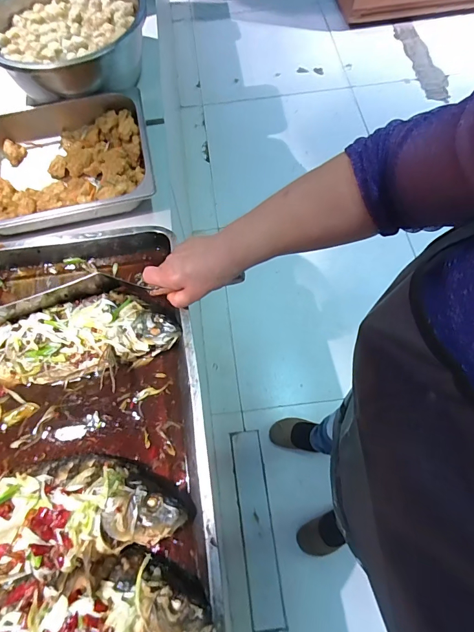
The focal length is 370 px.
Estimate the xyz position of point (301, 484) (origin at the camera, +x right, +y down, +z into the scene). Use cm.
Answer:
(20.8, 54.9, 122.2)

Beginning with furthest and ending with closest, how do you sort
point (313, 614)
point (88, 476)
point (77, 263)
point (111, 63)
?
point (313, 614) > point (111, 63) > point (77, 263) > point (88, 476)

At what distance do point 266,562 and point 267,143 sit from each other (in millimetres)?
1739

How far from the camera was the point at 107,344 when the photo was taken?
48.9cm

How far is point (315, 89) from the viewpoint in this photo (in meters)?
1.89

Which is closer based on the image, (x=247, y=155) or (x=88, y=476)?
(x=88, y=476)

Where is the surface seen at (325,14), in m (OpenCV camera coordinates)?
(0.493, -1.691, 2.015)

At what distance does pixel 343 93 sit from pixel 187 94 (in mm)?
807

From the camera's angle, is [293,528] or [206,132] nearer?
[293,528]

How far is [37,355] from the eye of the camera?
0.49 meters

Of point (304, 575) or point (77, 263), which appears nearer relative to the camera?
point (77, 263)

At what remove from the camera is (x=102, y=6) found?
685 mm

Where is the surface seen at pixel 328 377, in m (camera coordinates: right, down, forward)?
(0.331, 0.225, 1.365)

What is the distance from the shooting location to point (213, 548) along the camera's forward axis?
412mm

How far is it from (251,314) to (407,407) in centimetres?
121.4

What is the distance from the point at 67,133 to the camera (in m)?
0.68

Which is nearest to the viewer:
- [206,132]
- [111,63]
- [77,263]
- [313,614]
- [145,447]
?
[145,447]

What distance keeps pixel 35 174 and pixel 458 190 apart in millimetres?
708

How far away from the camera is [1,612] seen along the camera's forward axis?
0.39 metres

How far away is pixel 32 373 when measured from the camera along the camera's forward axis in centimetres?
49.8

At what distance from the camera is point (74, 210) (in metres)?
0.56

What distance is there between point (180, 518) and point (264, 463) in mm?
889

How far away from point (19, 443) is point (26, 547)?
0.433 ft
